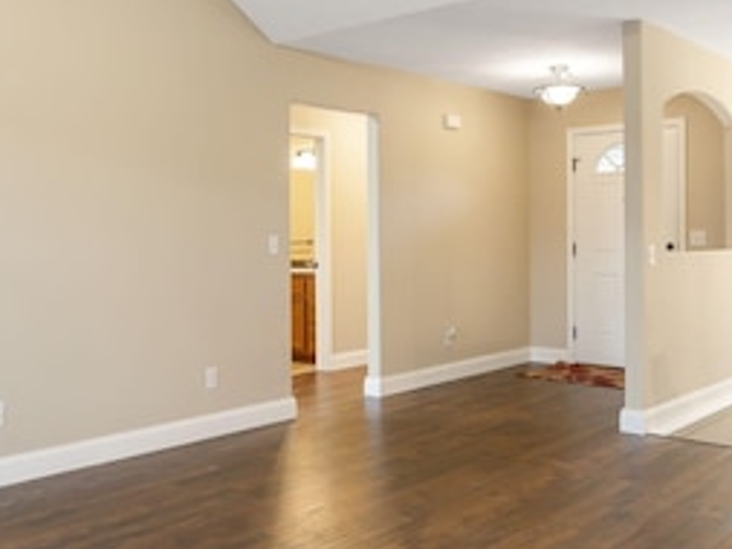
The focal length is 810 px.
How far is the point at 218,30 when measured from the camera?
203 inches

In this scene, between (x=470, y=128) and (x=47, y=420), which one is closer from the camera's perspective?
(x=47, y=420)

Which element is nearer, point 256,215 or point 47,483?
point 47,483

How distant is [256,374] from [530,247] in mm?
3649

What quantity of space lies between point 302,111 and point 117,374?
331cm

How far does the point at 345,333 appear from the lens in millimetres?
7817

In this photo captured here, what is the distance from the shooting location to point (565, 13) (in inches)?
191

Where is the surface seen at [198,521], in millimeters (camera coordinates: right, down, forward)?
(-760, 1103, 3680)

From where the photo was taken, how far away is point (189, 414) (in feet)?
16.7

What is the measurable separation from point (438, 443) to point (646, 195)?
2.01 m

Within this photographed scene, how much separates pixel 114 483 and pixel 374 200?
3077mm

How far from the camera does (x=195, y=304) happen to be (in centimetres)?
511

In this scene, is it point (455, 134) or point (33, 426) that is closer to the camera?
point (33, 426)

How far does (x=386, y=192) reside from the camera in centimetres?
646

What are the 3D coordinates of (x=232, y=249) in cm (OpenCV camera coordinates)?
(-89, -17, 533)

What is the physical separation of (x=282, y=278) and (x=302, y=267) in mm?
2766

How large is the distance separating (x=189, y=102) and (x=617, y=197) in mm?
4263

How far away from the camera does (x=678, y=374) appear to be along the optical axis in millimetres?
5615

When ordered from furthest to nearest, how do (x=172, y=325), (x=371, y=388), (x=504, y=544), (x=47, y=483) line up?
(x=371, y=388) → (x=172, y=325) → (x=47, y=483) → (x=504, y=544)

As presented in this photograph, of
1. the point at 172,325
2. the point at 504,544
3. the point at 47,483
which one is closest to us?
the point at 504,544

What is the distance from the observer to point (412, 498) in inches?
156

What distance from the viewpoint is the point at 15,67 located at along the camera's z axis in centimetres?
417

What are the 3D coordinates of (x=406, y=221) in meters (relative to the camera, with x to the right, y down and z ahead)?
(0.32, -0.45, 6.66)
